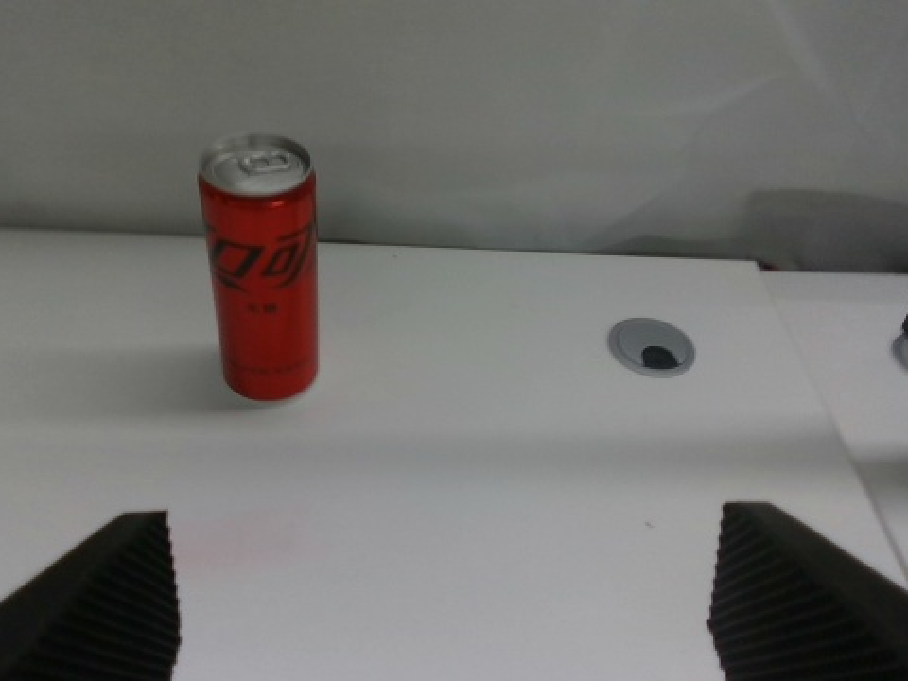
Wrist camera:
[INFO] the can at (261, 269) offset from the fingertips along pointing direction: 12 inches
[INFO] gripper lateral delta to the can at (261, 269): 3 inches left
